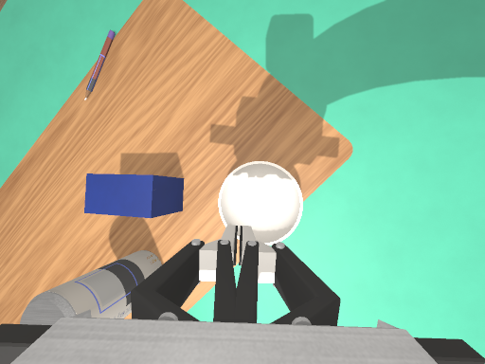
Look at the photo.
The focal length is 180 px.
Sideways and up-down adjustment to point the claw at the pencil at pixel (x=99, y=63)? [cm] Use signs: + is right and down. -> [-23.2, -20.6]
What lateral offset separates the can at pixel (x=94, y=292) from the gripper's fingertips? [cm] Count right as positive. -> -14.1
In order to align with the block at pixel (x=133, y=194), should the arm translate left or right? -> left
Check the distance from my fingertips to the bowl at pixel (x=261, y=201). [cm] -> 11.5
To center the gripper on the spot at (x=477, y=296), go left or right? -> right
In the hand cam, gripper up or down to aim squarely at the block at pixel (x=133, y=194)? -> up
